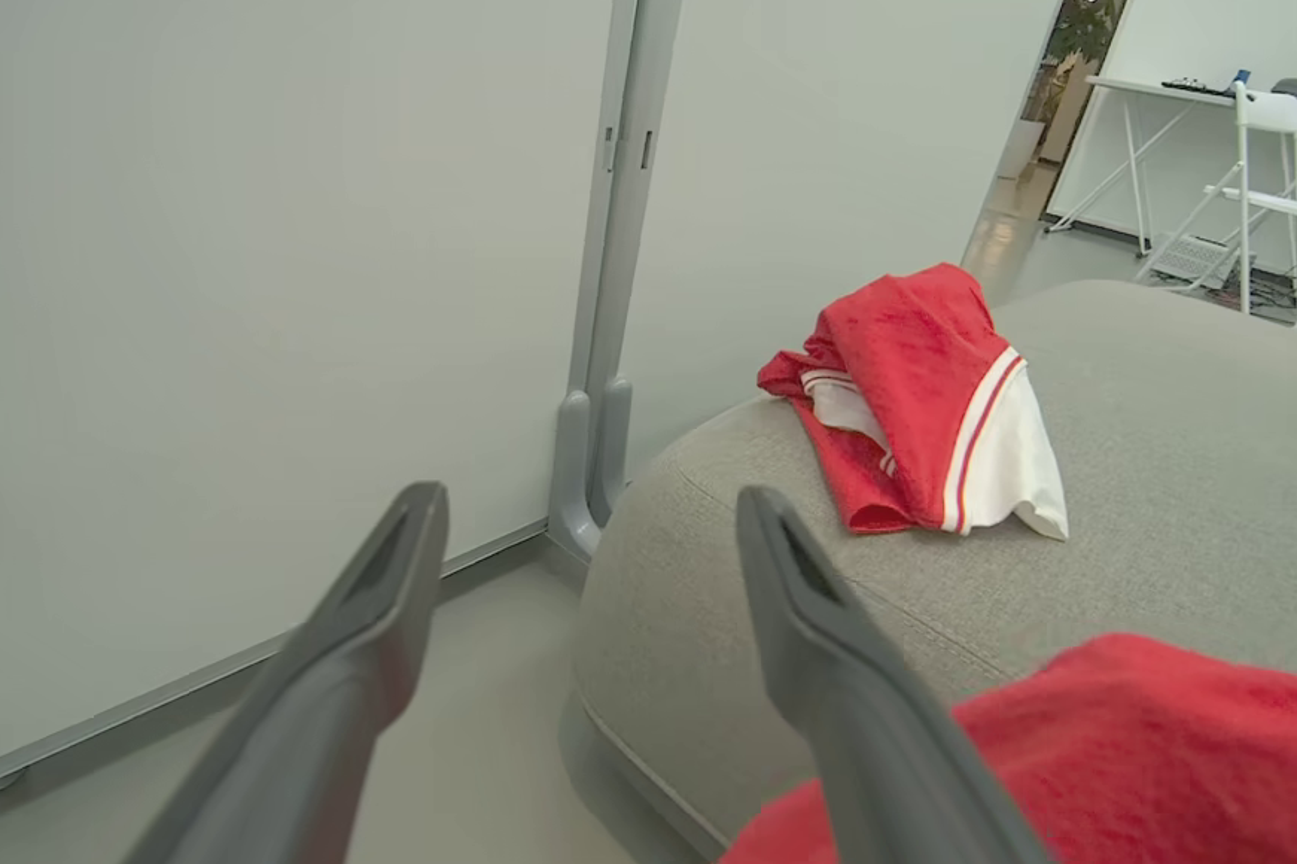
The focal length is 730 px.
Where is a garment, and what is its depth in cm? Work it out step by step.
Pixel: (929, 404)
Edges: (845, 296), (983, 526)
Size in the image = √((983 − 845)² + (526 − 296)²) = 268 px
Physical size ≈ 17.1 cm
Distance from the camera = focal length × physical size / size in the image = 730 × 17.1 / 268 = 46.6 cm
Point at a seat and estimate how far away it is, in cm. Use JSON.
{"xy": [1224, 446], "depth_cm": 52.3}
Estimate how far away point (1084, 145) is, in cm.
358.1
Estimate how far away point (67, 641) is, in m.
0.513
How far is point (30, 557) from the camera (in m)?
0.470
